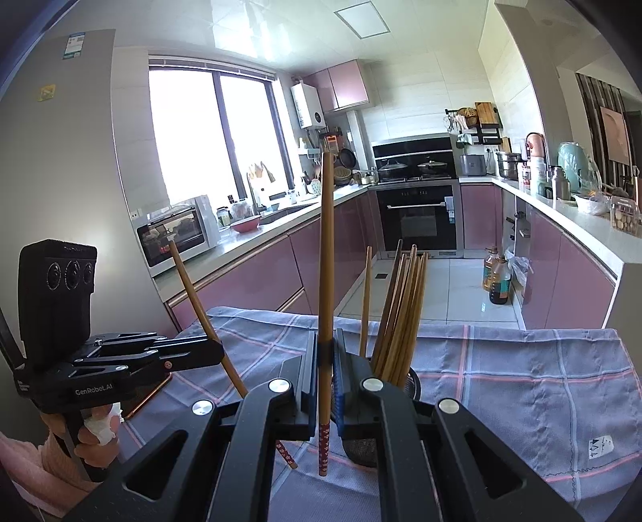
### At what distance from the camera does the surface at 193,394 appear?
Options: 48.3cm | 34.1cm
34.1cm

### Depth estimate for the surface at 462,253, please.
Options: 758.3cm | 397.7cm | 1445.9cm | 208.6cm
208.6cm

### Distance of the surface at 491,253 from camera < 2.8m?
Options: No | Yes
Yes

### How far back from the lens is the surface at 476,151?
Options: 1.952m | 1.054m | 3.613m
1.952m

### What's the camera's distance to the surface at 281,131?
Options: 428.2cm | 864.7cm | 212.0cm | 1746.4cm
212.0cm

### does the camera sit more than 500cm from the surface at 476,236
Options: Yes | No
No

